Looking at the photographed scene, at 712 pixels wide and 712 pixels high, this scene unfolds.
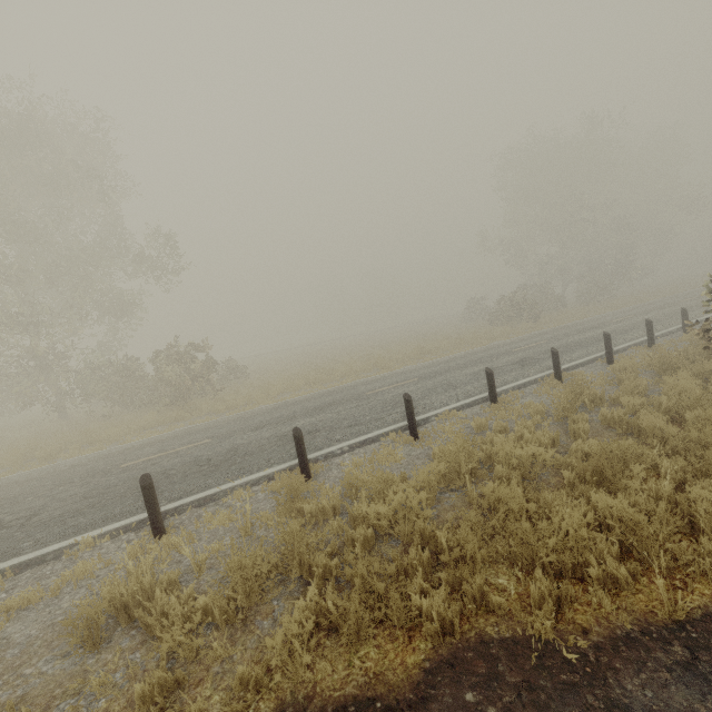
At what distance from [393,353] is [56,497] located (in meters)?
19.2

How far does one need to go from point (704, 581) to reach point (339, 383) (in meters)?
14.0

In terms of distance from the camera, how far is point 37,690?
3.39 meters

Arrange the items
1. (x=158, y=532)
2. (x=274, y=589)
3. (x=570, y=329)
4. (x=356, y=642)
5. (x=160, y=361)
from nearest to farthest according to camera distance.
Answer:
(x=356, y=642) < (x=274, y=589) < (x=158, y=532) < (x=160, y=361) < (x=570, y=329)

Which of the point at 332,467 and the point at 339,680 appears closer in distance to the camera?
the point at 339,680

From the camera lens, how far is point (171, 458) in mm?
9117

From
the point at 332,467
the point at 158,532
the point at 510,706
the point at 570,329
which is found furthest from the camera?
the point at 570,329

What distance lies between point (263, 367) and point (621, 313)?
87.4 feet

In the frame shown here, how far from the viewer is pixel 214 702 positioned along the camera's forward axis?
3092 mm

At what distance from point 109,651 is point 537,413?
804 cm

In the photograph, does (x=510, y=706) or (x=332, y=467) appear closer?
(x=510, y=706)

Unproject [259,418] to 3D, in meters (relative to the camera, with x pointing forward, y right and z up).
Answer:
(11.78, -3.18, -2.08)

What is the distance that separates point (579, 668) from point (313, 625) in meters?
2.24

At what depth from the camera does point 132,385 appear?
1953 centimetres

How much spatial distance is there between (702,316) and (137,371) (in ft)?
90.1

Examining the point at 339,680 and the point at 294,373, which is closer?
the point at 339,680

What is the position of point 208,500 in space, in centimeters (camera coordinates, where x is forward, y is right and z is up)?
(669, -277, -271)

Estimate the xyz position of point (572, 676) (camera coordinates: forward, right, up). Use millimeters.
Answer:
(2826, 1718, -2548)

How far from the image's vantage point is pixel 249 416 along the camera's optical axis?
495 inches

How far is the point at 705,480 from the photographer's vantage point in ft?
14.1

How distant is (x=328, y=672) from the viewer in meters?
3.21
